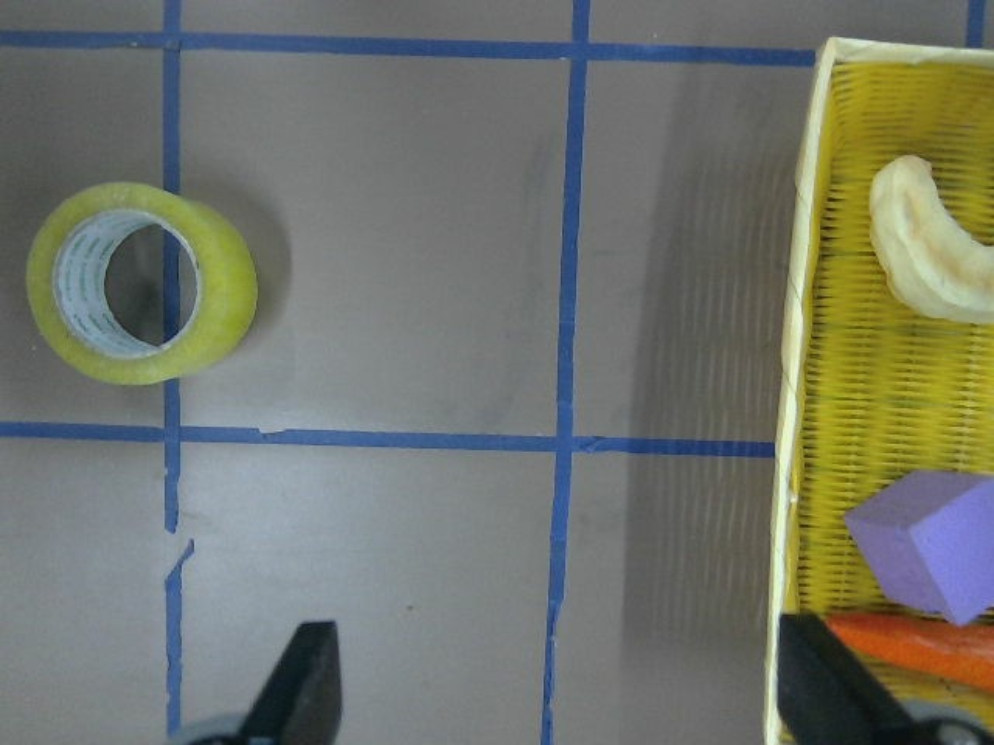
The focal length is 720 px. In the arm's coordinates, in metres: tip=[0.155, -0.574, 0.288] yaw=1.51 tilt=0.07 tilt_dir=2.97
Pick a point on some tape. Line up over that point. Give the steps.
Tape: pixel (78, 241)
Where the gripper would land: (520, 455)
Offset right in the image ~ -0.240 m
Offset up in the image ~ 0.131 m
Image right, in the arm's axes = (cos(yaw), sin(yaw)) = (cos(1.51), sin(1.51)) = (0.061, 0.998)
Image up, in the arm's axes = (-sin(yaw), cos(yaw)) = (-0.998, 0.061)
Move = offset right * image right + offset up * image up = -0.240 * (0.061, 0.998) + 0.131 * (-0.998, 0.061) = (-0.145, -0.232) m
New position = tip + move = (0.155, -0.574) + (-0.145, -0.232) = (0.010, -0.806) m
Distance to move = sqrt((-0.145)**2 + (-0.232)**2) = 0.274 m
Lined up to begin with (within 0.02 m)? 0.274 >= 0.02, so no
